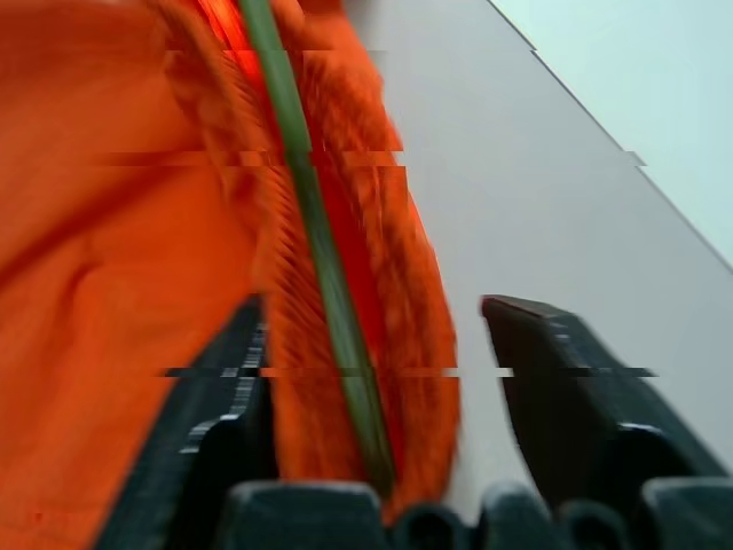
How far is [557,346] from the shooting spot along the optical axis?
71 mm

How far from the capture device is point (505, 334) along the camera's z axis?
0.085 metres

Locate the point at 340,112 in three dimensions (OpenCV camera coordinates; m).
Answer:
(-0.005, -0.038, 0.107)

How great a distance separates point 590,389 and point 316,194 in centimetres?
6.5

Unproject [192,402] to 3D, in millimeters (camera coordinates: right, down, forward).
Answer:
(-23, 18, 62)

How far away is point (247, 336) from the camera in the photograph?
2.87 inches

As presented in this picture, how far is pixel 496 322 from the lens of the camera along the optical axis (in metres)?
0.087

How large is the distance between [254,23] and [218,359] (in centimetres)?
8.2

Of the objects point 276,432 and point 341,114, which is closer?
point 276,432

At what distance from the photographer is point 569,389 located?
0.067m

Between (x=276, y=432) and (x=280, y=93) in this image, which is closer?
(x=276, y=432)

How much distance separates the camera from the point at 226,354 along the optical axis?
7.0 centimetres

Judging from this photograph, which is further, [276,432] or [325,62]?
[325,62]

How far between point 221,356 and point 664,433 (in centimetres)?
6.3

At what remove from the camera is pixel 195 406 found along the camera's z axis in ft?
0.201

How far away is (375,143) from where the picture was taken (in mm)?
106

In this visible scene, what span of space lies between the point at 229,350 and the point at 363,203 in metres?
0.044

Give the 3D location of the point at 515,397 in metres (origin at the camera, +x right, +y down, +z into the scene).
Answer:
(0.028, 0.023, 0.082)

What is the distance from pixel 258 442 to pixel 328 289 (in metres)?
0.035

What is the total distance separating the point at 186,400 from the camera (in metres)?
0.062

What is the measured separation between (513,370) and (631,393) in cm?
2.2
